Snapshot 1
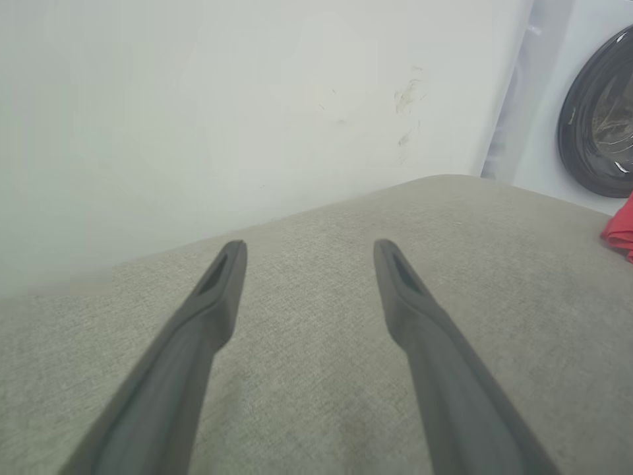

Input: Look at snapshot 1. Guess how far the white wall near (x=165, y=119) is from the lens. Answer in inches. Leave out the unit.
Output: 14.9
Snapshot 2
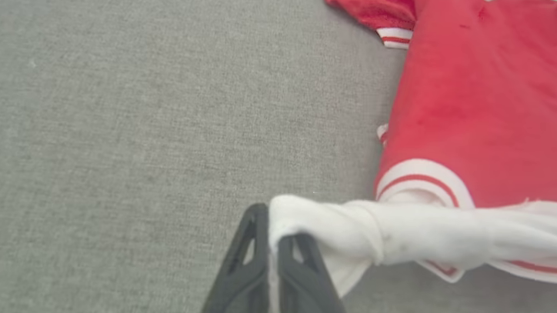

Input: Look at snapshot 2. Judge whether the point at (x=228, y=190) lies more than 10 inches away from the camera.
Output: No.
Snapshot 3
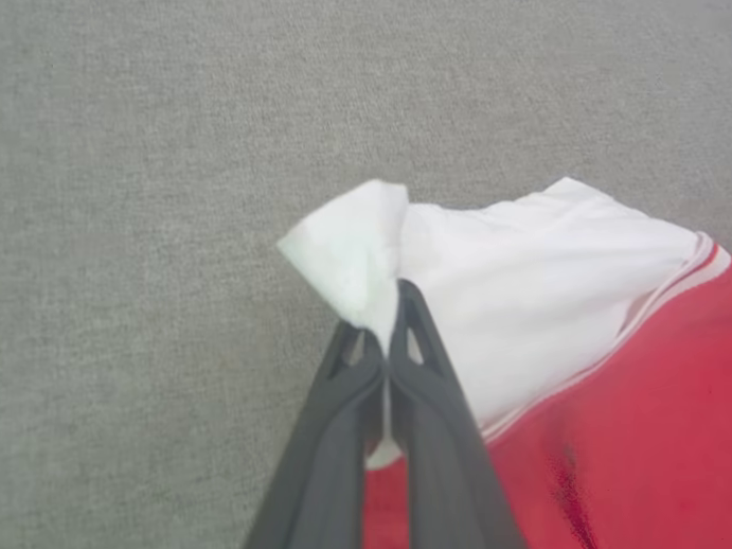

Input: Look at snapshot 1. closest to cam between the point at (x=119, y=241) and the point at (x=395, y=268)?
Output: point at (x=395, y=268)
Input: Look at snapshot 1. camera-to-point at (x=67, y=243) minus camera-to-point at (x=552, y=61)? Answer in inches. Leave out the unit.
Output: -13.7
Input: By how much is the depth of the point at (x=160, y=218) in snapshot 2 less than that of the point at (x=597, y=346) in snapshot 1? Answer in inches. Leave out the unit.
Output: 1.2
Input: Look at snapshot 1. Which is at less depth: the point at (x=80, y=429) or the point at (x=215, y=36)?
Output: point at (x=80, y=429)
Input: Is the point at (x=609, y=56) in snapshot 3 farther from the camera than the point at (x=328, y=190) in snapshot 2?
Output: Yes.
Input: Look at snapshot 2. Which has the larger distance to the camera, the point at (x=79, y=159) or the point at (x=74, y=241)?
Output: point at (x=79, y=159)
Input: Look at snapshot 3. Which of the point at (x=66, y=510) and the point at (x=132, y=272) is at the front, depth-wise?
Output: point at (x=66, y=510)
